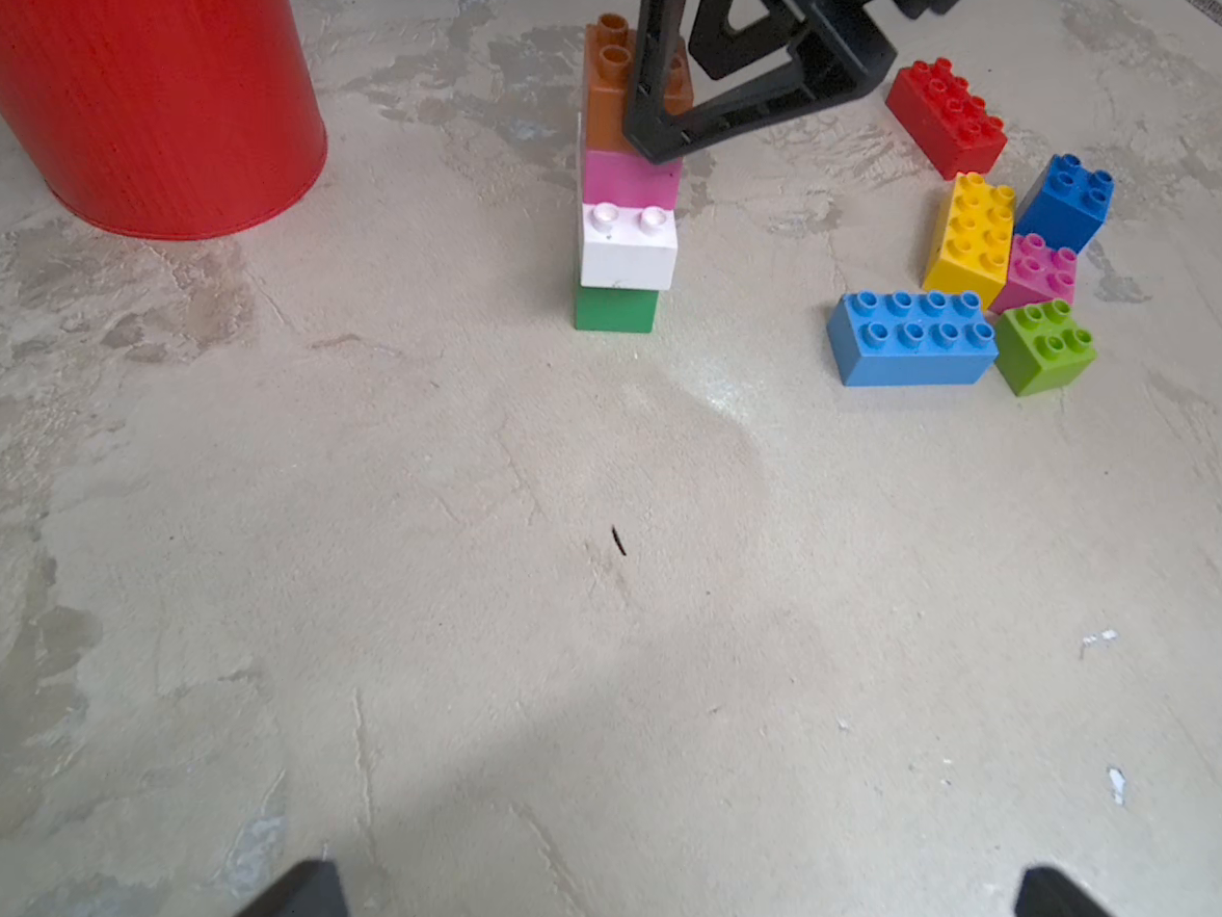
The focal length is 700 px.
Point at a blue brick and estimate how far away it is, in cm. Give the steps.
Position in the image: (902, 338)
Edge pixels: (829, 339), (993, 336)
Size in pixels = √((993 − 829)² + (339 − 336)²) = 164 px
Physical size ≈ 7.2 cm
Depth = focal length × physical size / size in pixels = 700 × 7.2 / 164 = 30.7 cm
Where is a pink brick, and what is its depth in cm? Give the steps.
Position in the image: (618, 178)
Edge pixels: (582, 175), (679, 188)
Size in pixels = √((679 − 582)² + (188 − 175)²) = 98 px
Physical size ≈ 3.4 cm
Depth = focal length × physical size / size in pixels = 700 × 3.4 / 98 = 24.3 cm
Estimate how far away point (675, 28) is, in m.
0.205
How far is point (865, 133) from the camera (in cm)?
38.3
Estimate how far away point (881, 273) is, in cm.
33.1
